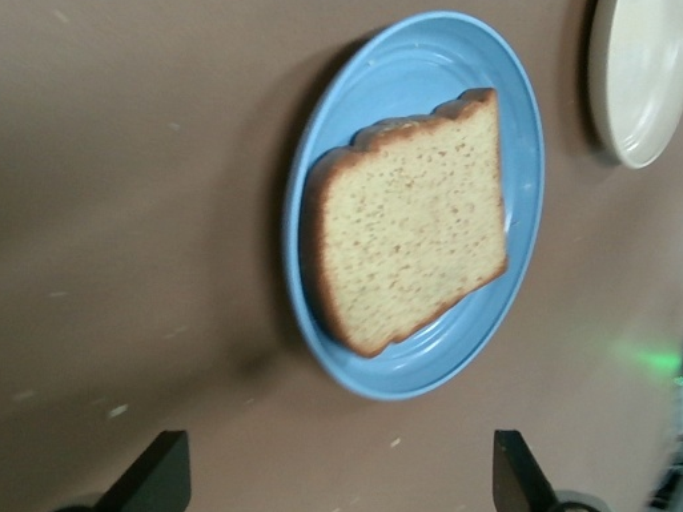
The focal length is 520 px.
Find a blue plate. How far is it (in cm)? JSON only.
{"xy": [429, 57], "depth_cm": 26.0}
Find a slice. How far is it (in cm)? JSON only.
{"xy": [402, 228], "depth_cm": 24.9}
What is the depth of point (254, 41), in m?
0.202
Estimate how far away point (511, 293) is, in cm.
33.1
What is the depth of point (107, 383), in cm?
18.8
